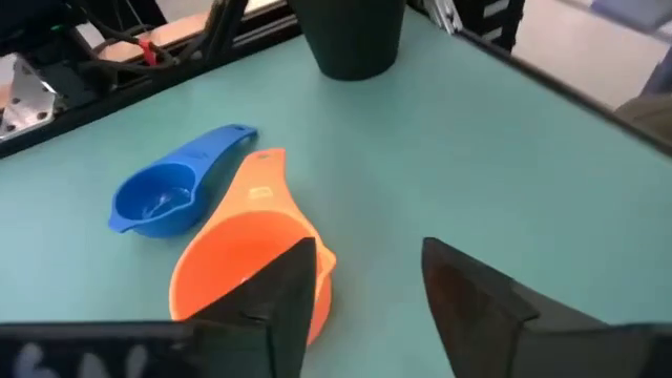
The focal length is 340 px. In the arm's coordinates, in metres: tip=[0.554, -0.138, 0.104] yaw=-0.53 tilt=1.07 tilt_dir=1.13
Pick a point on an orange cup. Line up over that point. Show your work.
Orange cup: pixel (247, 261)
Going straight down, the gripper lands at: (389, 346)
Offset right in the picture ≈ -0.077 m
Offset up in the picture ≈ 0.043 m
Picture right, in the arm's axes = (cos(yaw), sin(yaw)) = (cos(-0.53), sin(-0.53)) = (0.863, -0.506)
Picture up, in the arm's axes = (-sin(yaw), cos(yaw)) = (0.506, 0.863)
Move = offset right · picture right + offset up · picture up = -0.077 · (0.863, -0.506) + 0.043 · (0.506, 0.863) = (-0.045, 0.076) m
Goal = tip + move = (0.554, -0.138) + (-0.045, 0.076) = (0.509, -0.062) m
Length of the move = √((-0.045)² + 0.076²) = 0.088 m
Lined up to begin with (within 0.02 m)? 0.088 ≥ 0.02, so no
